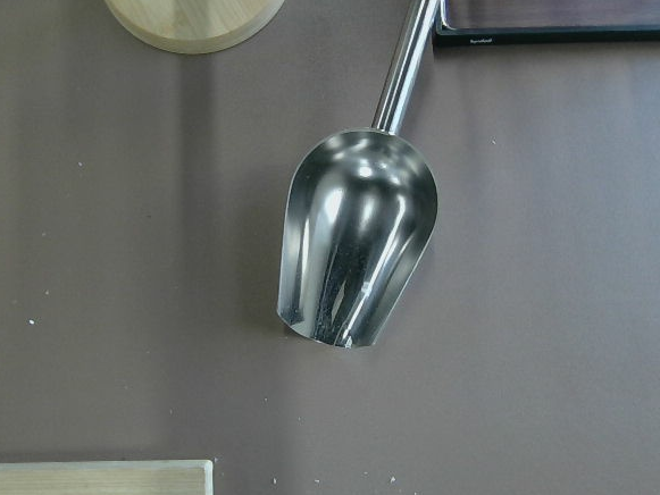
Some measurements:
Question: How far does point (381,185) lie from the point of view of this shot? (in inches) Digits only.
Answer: 13.9

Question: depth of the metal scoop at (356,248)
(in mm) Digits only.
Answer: 349

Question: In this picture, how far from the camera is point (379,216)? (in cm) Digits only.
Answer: 35.0

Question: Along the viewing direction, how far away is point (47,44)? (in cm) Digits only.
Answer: 39.7

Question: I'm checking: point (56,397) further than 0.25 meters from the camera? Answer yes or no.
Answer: yes

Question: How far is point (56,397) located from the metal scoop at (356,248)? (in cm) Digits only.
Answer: 23.7

